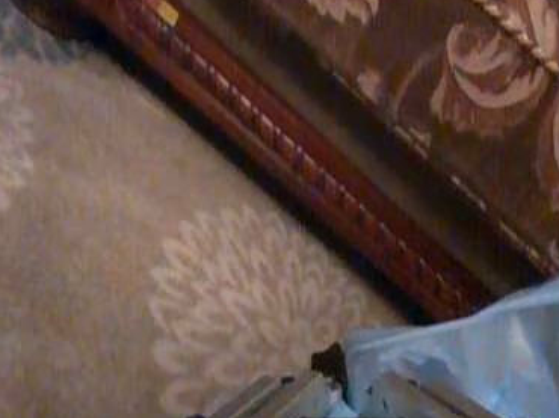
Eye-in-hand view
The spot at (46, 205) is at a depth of 61.0 centimetres.
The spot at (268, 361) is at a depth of 66.7 centimetres.
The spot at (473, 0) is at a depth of 57.5 centimetres.
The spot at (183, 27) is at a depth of 72.3 centimetres.
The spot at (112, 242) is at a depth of 63.7 centimetres.
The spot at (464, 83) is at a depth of 60.0 centimetres.
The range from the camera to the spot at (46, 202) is 61.1 centimetres.
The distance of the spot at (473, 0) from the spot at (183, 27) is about 40.2 centimetres.
